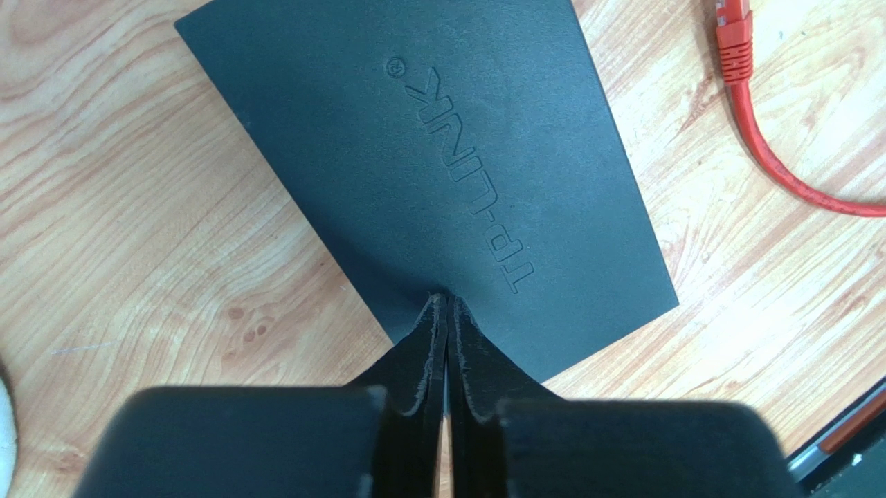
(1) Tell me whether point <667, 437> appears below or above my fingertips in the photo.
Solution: below
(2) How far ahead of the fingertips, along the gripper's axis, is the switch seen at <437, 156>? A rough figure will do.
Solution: 1 in
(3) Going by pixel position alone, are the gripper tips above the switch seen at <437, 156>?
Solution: no
